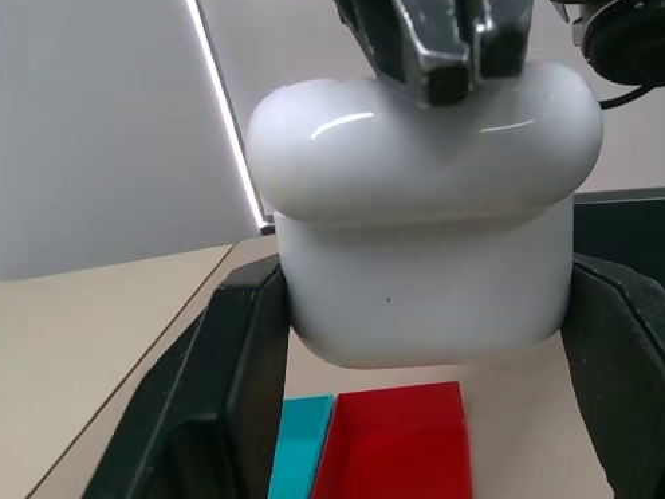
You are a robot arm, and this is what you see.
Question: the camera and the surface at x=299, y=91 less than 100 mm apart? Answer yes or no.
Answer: Yes

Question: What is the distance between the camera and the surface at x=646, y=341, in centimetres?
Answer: Maybe 6.5 cm.

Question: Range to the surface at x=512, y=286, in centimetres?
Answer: 8.4 cm, roughly.

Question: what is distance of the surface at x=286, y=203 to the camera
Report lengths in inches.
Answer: Depth: 3.0 in.

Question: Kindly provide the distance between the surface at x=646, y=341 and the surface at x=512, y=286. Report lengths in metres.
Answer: I'd say 0.023 m.

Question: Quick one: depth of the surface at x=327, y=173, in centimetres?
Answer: It's 7.1 cm away.

